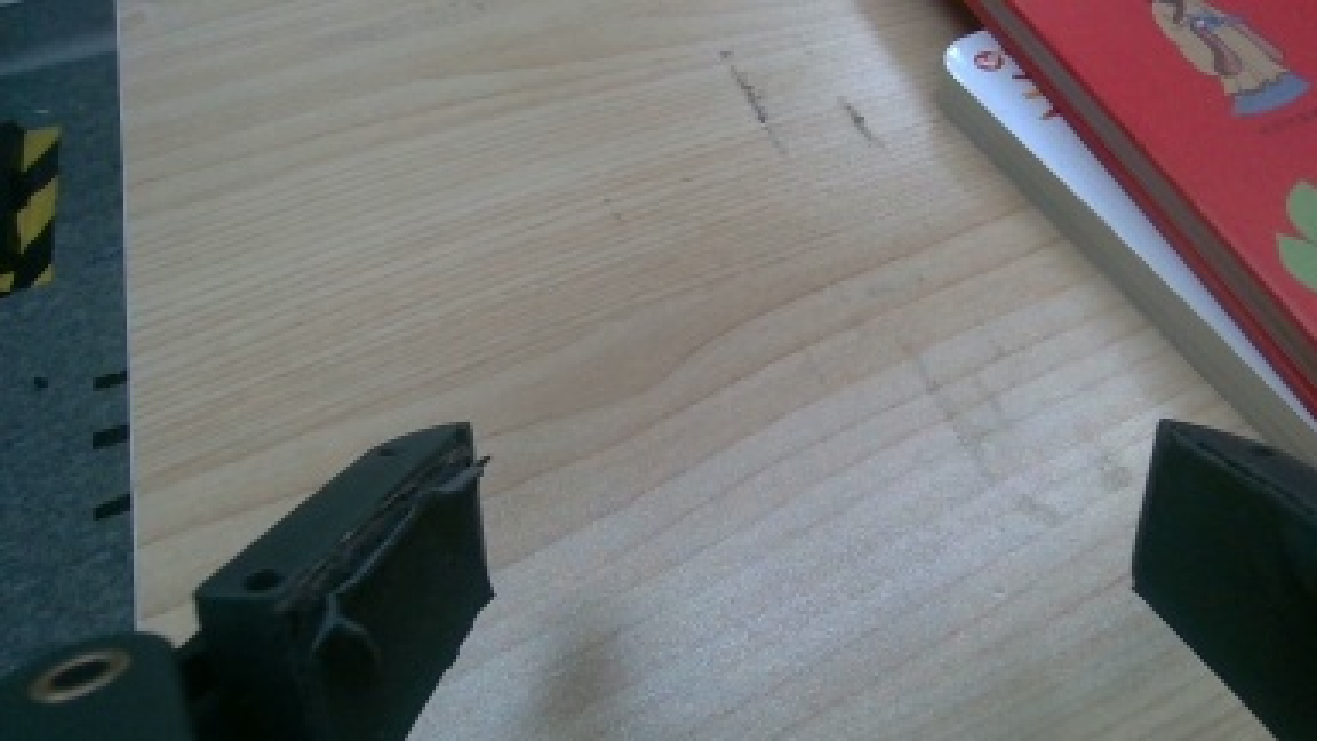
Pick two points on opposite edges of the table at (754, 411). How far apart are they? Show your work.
True span ≈ 21.7 cm
Edges: (135, 411), (1236, 411)
Span in pixels = 1236 - 135 = 1101 px
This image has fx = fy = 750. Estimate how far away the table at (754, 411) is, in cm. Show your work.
Distance from the camera = focal length × true span / span in pixels = 750 × 21.7 / 1101 = 14.8 cm
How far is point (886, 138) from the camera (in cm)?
17.7
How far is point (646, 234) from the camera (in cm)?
16.6
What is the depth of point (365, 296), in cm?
16.2
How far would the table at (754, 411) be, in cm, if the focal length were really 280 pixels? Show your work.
Distance from the camera = focal length × true span / span in pixels = 280 × 21.7 / 1101 = 5.5 cm
